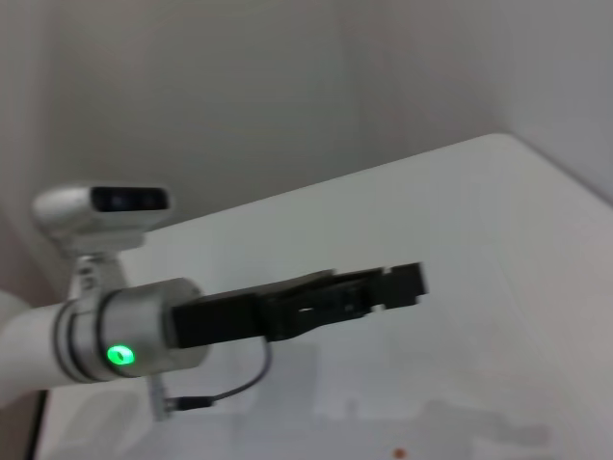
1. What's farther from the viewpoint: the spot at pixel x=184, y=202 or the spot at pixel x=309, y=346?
The farther one is the spot at pixel x=184, y=202.
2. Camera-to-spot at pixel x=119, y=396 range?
The spot at pixel x=119, y=396 sits about 534 mm away.
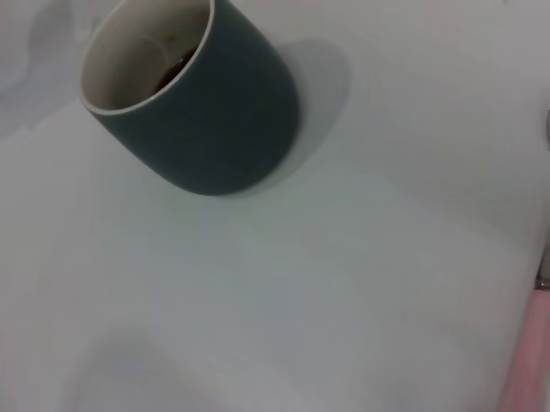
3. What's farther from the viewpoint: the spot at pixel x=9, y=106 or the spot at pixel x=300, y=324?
The farther one is the spot at pixel x=9, y=106.
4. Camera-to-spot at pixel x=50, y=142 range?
The spot at pixel x=50, y=142 sits about 399 mm away.
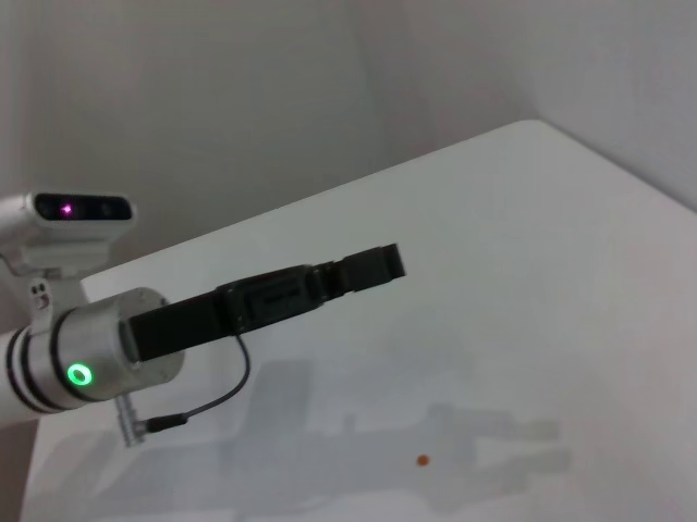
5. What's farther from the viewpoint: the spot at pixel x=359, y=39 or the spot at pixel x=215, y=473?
The farther one is the spot at pixel x=359, y=39.
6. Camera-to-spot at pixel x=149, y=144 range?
The spot at pixel x=149, y=144 sits about 934 mm away.
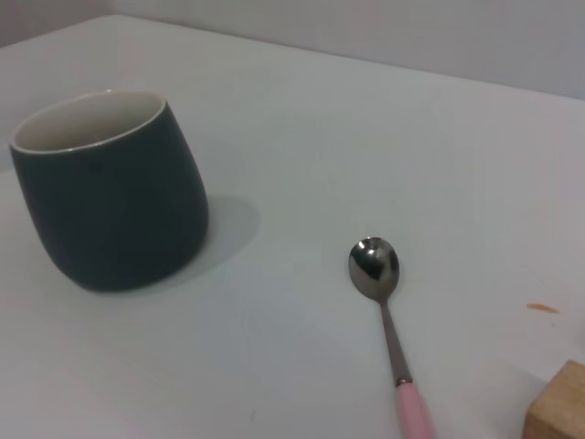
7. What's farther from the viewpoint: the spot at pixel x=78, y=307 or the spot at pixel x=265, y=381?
The farther one is the spot at pixel x=78, y=307.
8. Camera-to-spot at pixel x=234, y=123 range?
The spot at pixel x=234, y=123 sits about 473 mm away.
